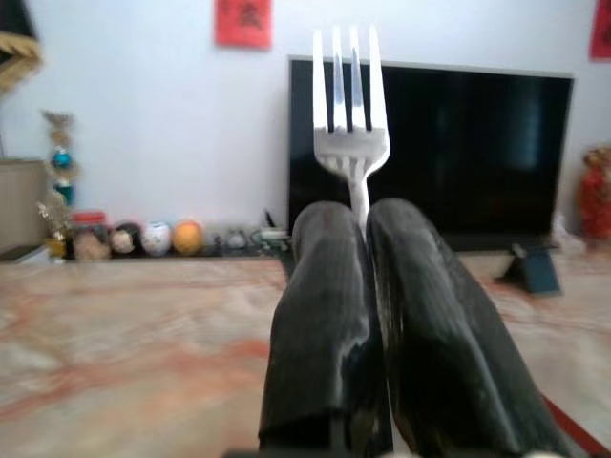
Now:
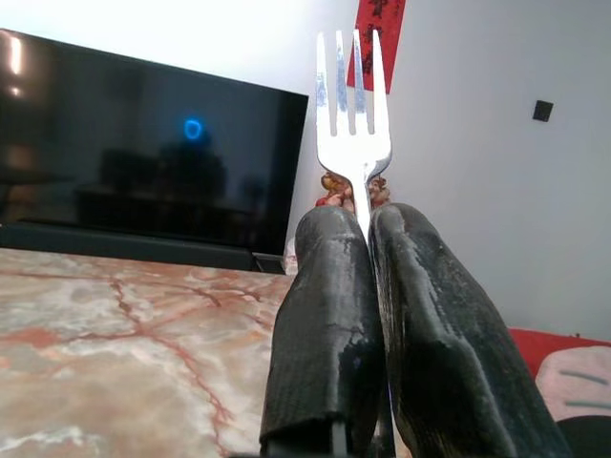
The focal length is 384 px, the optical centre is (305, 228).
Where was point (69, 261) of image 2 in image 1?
[218, 269]
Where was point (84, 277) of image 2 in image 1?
[244, 282]
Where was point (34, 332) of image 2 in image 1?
[252, 345]
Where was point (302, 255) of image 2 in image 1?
on the gripper
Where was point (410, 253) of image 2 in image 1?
on the gripper
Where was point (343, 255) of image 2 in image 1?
moved
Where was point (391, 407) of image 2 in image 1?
on the gripper
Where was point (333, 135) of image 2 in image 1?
moved
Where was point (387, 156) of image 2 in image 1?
moved
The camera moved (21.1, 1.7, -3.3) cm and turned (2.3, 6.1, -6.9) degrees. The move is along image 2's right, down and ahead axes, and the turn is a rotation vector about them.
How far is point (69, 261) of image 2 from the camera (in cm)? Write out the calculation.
Match in image 1: (218, 269)
Lens distortion: small
Without the rotation = (218, 269) rotated by (-2.3, -6.1, 6.9) degrees = (168, 272)
Disparity in x = 168 - 69 = 99 px
Pixels from centre = 168 - 305 = -137 px
Depth = (focal length * move right - pixels from centre * move ahead) / disparity = (384 * 21.1 - (-137) * (-3.3)) / 99 = (8102.4 - 452.1) / 99 = 7650.3 / 99 = 77.3 cm
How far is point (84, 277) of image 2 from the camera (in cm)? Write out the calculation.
Match in image 1: (244, 282)
Lens distortion: small
Without the rotation = (244, 282) rotated by (-2.3, -6.1, 6.9) degrees = (194, 289)
Disparity in x = 194 - 84 = 110 px
Pixels from centre = 194 - 305 = -111 px
Depth = (focal length * move right - pixels from centre * move ahead) / disparity = (384 * 21.1 - (-111) * (-3.3)) / 110 = (8102.4 - 366.3) / 110 = 7736.1 / 110 = 70.3 cm
